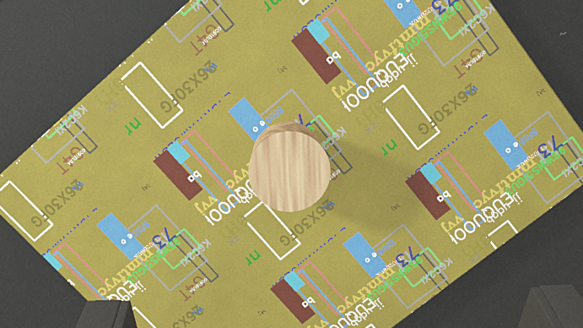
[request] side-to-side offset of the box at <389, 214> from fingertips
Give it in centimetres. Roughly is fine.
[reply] Right 5cm.
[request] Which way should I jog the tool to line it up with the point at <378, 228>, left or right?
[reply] Right.
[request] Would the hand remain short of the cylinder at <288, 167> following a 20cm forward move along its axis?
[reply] No.
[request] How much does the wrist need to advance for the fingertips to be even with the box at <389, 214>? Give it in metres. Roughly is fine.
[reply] 0.15m.
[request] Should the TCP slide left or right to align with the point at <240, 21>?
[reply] Left.
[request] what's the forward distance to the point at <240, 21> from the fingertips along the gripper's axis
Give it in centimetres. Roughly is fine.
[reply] 19cm.
